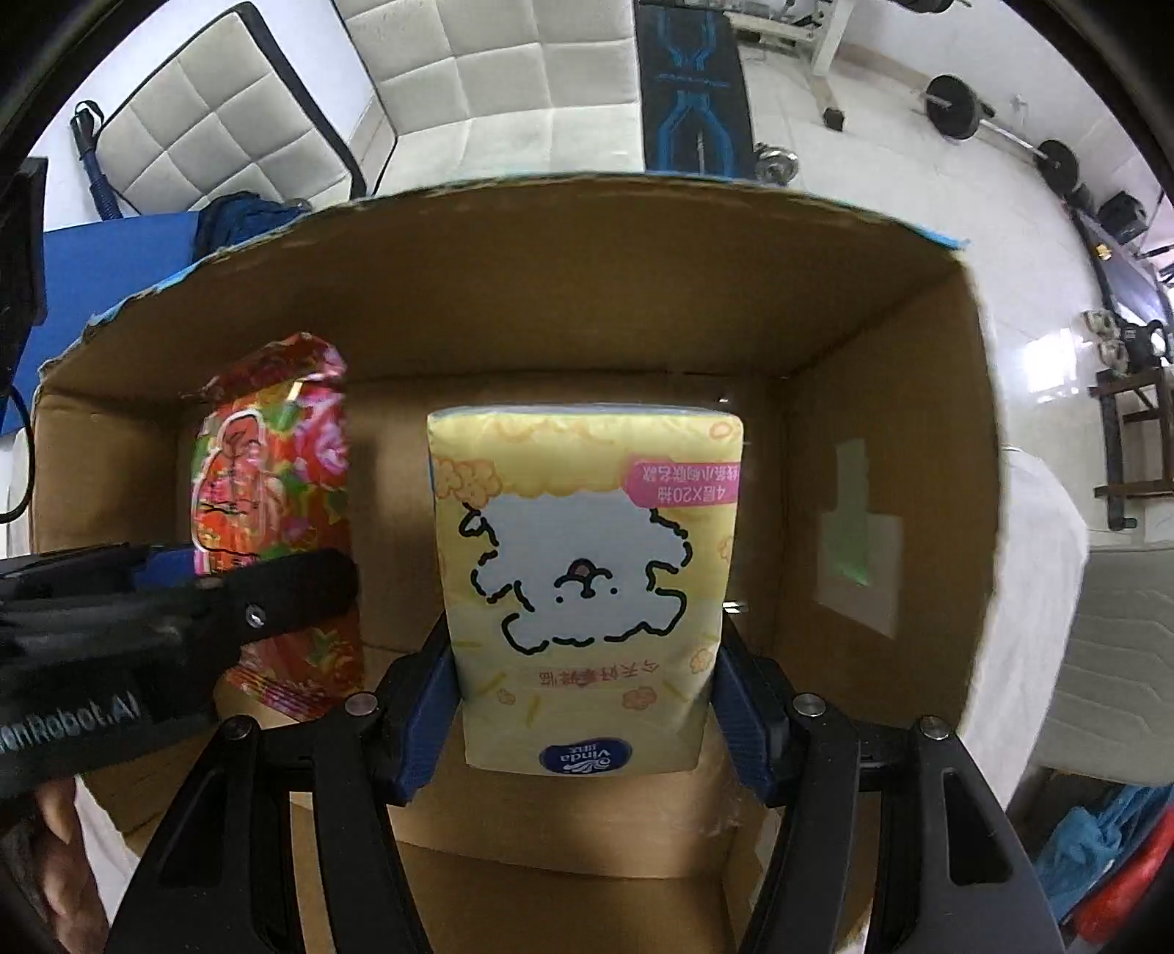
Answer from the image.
From where the picture was taken, the yellow tissue pack located at (585,528) is about 3.4 inches away.
Side to side, the width of the yellow tissue pack located at (585,528) is about 2.3 inches.
Along the camera's viewing axis, the snack bag located at (271,448) is 3.8 inches out.
From the lens, the box located at (813,319) is about 3.8 inches away.
As the crow flies, the snack bag located at (271,448) to the yellow tissue pack located at (585,528) is 3.3 inches.
